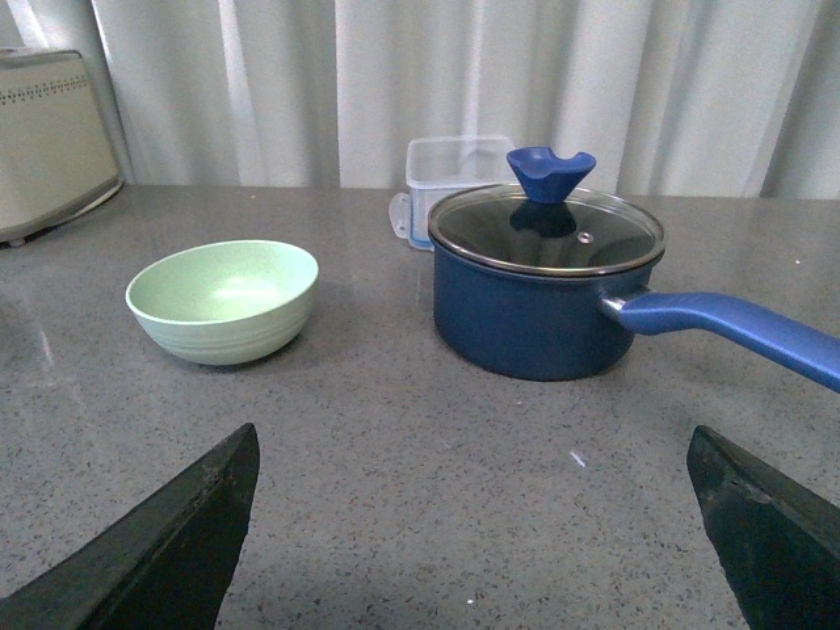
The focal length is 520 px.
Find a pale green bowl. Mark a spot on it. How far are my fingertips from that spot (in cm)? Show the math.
Where the fingertips would meet: at (461, 439), depth ≈ 10.0 cm
Pale green bowl: at (229, 302), depth ≈ 43.1 cm
Forward = object depth - fingertip depth = 43.1 - 10.0 = 33.1 cm
Right of the fingertips ≈ -16.6 cm
Down from the fingertips ≈ -3.8 cm
Straight-line distance = sqrt(forward^2 + right^2 + down^2) = sqrt(33.1^2 + (-16.6)^2 + (-3.8)^2) = 37.2 cm
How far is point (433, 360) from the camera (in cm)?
38.8
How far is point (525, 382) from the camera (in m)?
0.36
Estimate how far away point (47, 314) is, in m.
0.45
